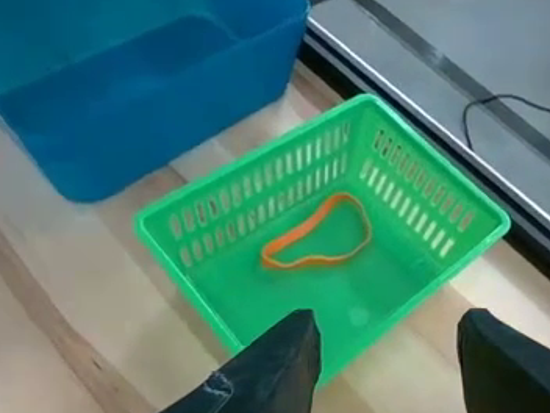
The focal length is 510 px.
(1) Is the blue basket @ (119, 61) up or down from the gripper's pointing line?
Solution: Up.
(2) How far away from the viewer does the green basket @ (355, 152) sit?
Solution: 31.1 centimeters.
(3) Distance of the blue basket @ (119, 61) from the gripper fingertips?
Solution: 32.9 centimeters.
